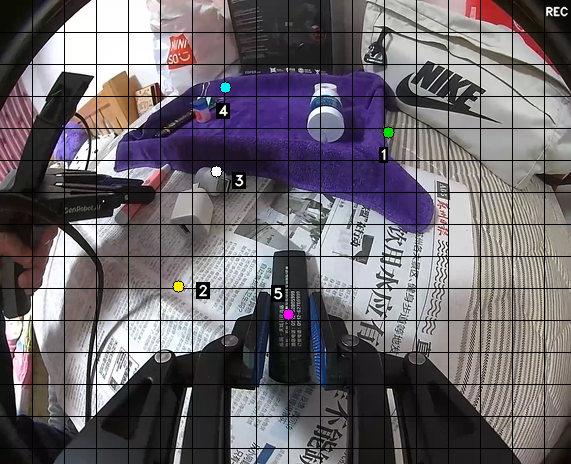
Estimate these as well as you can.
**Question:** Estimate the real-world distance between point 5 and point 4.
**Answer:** 385 mm

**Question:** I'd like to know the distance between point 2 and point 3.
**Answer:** 97 mm

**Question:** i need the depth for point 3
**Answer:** 170 mm

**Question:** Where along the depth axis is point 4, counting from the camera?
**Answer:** 304 mm

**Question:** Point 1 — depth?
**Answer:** 219 mm

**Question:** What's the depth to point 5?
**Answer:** 108 mm

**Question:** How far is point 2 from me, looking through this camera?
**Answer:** 138 mm

